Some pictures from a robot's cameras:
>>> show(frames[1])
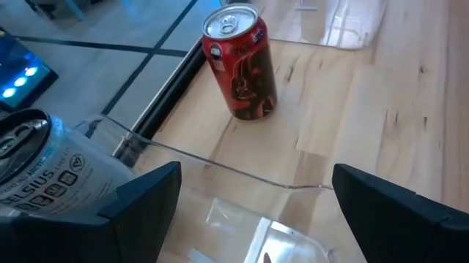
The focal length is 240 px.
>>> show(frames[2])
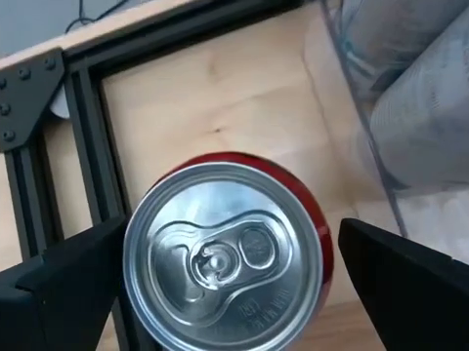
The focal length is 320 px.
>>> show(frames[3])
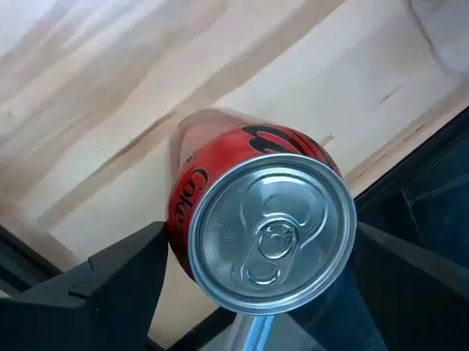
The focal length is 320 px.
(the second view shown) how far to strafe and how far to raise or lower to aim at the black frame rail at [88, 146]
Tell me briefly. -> 9.1 centimeters to the left and 0.3 centimeters up, roughly.
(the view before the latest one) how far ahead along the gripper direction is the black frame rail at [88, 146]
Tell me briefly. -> Around 11.2 centimeters to go.
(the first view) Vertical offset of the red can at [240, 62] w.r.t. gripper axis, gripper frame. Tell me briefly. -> 4.3 centimeters up in the tool frame.
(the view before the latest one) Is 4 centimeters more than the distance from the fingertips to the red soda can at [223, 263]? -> Yes.
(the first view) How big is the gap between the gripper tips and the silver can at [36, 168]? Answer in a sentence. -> The silver can at [36, 168] is 11.7 centimeters away.
